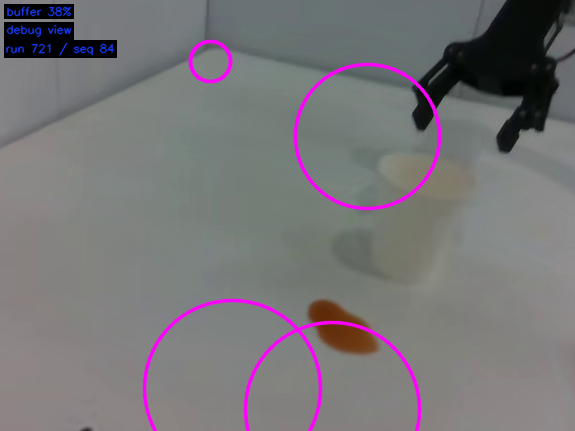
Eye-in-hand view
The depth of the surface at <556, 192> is 679 mm.
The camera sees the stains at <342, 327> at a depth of 426 mm.
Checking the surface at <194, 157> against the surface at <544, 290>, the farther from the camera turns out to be the surface at <194, 157>.
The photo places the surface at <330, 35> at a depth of 913 mm.
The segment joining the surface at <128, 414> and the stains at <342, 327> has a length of 153 mm.
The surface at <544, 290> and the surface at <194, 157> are 329 mm apart.
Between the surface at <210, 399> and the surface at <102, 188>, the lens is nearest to the surface at <210, 399>.
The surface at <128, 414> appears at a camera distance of 335 mm.
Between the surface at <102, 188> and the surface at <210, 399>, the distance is 250 mm.
